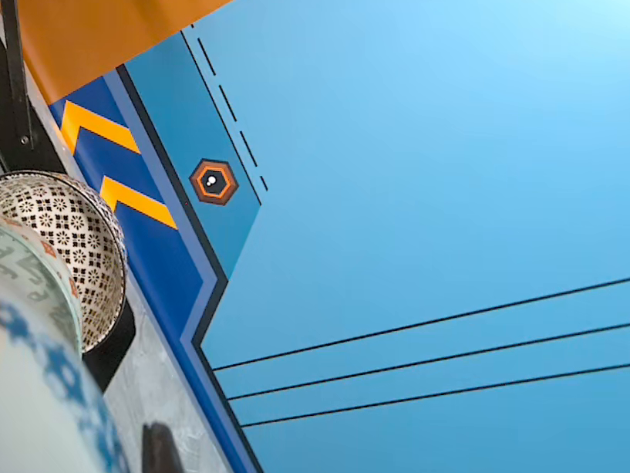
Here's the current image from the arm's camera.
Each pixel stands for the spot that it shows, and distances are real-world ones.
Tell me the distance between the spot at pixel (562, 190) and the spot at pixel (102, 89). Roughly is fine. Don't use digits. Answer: Thirty-nine centimetres
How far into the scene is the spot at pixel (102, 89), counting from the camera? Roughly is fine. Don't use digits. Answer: Forty-six centimetres
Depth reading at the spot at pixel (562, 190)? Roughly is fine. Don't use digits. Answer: Forty-nine centimetres
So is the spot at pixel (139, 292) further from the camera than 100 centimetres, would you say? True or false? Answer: False
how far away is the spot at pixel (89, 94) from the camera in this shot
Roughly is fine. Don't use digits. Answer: Forty-six centimetres
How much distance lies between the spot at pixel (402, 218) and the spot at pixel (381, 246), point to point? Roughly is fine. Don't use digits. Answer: Three centimetres
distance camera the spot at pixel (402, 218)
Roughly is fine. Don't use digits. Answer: Fifty-one centimetres
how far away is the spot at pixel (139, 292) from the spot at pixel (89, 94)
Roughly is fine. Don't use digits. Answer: Twenty centimetres
